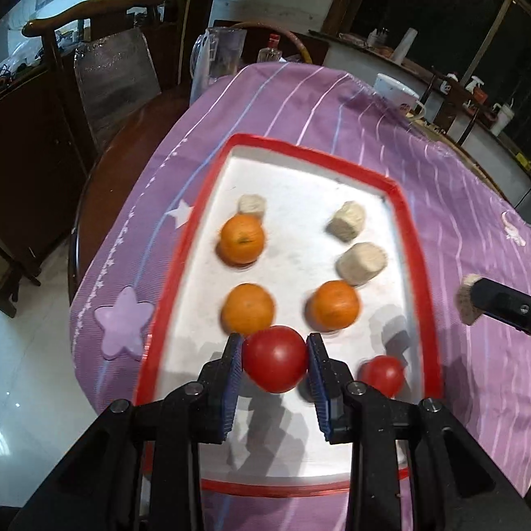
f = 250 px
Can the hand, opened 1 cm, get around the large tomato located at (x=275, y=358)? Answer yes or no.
no
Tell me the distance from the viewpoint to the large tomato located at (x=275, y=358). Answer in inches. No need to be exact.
4 in
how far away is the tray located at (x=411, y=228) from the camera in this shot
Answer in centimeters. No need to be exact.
23 cm
